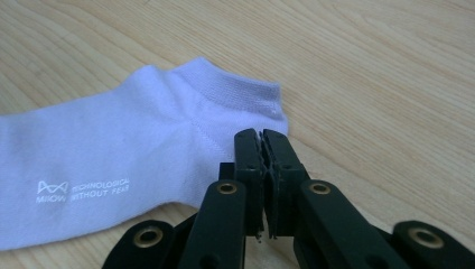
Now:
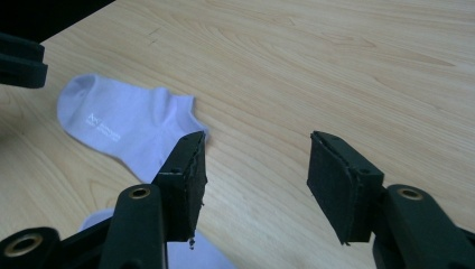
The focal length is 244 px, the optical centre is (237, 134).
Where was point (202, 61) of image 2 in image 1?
[236, 39]
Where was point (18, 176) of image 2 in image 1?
out of view
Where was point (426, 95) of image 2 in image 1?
out of view
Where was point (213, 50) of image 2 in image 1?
[256, 21]
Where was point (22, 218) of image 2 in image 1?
out of view
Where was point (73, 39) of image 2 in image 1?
out of view
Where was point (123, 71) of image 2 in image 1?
[100, 48]
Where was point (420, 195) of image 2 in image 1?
on the gripper
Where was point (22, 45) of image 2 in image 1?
moved
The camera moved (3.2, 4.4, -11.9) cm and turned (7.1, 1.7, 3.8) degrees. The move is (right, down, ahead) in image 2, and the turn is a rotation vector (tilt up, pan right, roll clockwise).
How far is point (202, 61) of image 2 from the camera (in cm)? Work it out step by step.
In image 1: (236, 39)
Lens distortion: small
Without the rotation = (236, 39) rotated by (-7.1, -1.7, -3.8) degrees = (224, 73)
Disparity in x = 224 - 202 = 22 px
Pixels from centre = 224 - 237 = -13 px
Depth = (focal length × move right - pixels from centre × move ahead) / disparity = (244 × 3.2 - (-13) × (-11.9)) / 22 = (780.8 - 154.7) / 22 = 626.1 / 22 = 28.5 cm
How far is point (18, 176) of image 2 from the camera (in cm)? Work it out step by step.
In image 1: out of view, so can't triangulate
Depth ≈ 21.7 cm
